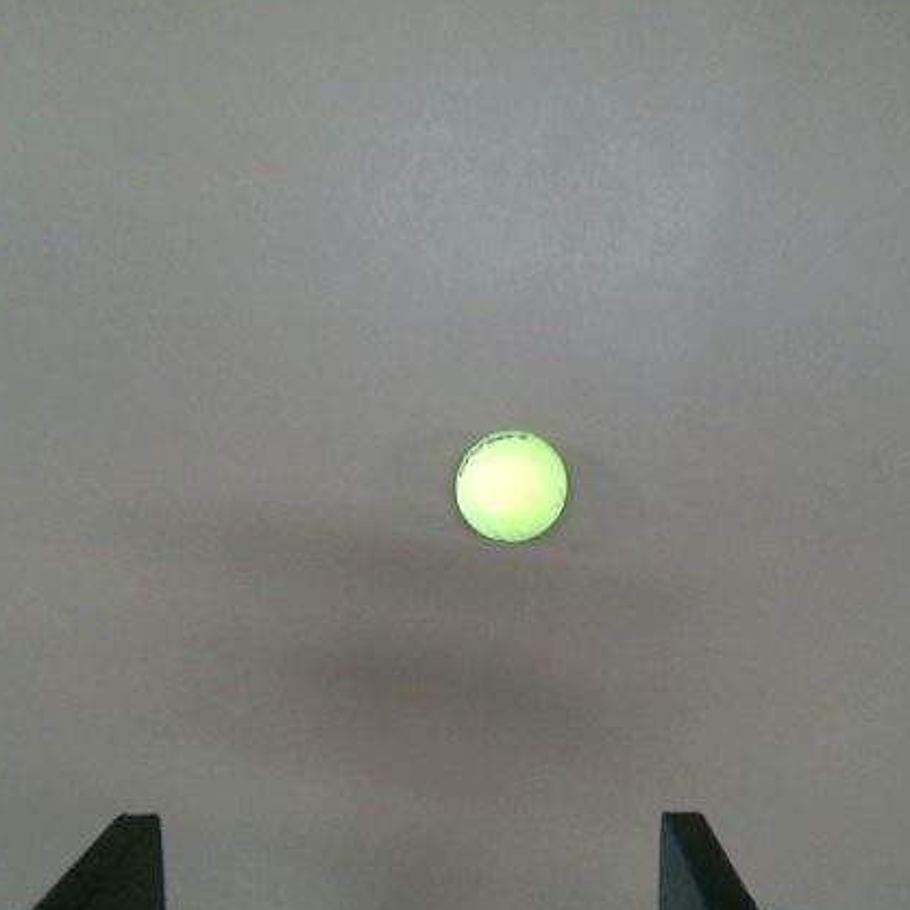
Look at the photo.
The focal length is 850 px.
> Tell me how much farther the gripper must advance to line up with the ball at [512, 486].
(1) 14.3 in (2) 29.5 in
1
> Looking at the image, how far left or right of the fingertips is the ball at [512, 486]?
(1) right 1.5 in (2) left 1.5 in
1
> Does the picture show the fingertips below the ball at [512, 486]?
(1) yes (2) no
1
